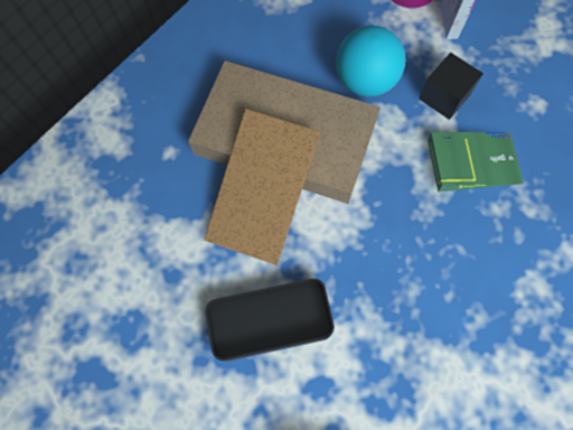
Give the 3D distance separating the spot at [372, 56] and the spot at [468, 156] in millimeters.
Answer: 113
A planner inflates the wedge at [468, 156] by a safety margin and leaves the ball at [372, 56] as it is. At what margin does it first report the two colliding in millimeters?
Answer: 49
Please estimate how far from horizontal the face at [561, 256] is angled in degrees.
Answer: 0
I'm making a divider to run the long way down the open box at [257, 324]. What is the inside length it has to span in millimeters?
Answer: 87
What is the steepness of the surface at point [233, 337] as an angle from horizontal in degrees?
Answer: 0
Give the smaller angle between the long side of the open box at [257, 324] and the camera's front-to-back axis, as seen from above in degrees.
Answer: 81
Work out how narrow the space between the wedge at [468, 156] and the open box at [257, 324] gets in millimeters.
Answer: 124
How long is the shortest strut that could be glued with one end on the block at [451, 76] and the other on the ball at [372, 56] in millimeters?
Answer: 20
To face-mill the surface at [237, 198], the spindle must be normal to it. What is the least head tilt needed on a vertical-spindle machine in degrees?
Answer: 20
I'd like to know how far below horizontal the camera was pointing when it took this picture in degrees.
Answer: 72
